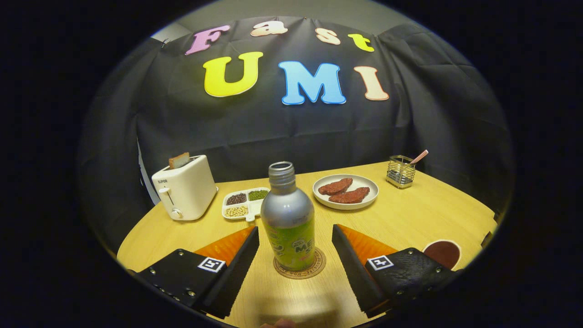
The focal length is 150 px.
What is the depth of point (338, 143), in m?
0.710
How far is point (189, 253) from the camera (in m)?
0.065
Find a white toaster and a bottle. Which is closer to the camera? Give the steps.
White toaster: pixel (185, 186), depth ≈ 27.4 cm
Bottle: pixel (286, 206), depth ≈ 12.7 cm
Compare the depths: 12.7 < 27.4
Answer: bottle
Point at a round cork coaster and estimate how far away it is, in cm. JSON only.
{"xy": [306, 274], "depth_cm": 17.4}
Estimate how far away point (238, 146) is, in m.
0.610
